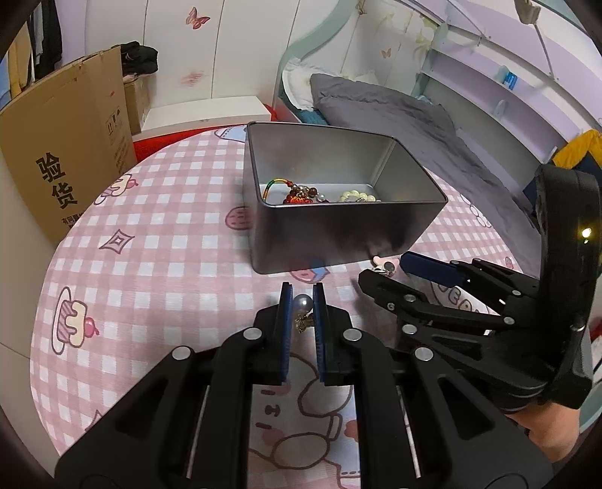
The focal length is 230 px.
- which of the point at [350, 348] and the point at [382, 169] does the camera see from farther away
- the point at [382, 169]
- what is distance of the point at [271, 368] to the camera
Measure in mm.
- 67 millimetres
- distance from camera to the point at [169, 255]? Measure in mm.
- 149 millimetres
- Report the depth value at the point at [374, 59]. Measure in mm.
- 1198 millimetres
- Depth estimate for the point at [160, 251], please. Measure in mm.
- 149 millimetres
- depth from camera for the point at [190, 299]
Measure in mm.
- 134 millimetres
